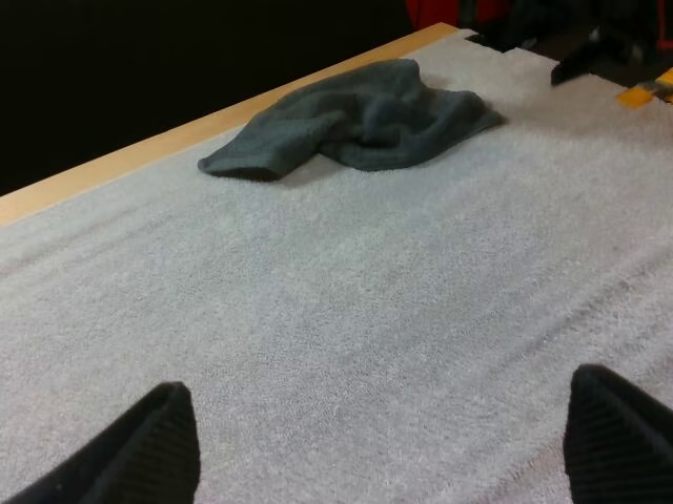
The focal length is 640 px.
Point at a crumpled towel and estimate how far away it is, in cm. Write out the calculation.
Position in the image: (352, 126)
Edge pixels: (233, 139), (482, 101)
Apparent size = √((482 - 233)² + (139 - 101)²) = 252 px
Physical size ≈ 27.3 cm
Depth = focal length × physical size / apparent size = 640 × 27.3 / 252 = 69.3 cm
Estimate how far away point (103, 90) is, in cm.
82.3
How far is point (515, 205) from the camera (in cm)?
58.6
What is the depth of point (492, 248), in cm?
54.5
